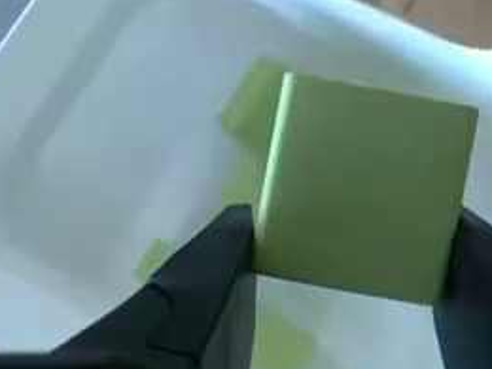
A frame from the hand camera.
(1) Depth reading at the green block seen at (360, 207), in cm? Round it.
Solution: 9
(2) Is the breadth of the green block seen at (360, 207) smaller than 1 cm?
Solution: nope
